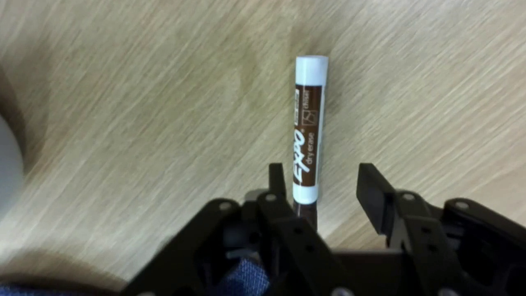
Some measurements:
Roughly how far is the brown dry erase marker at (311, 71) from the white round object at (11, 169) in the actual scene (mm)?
Approximately 184 mm
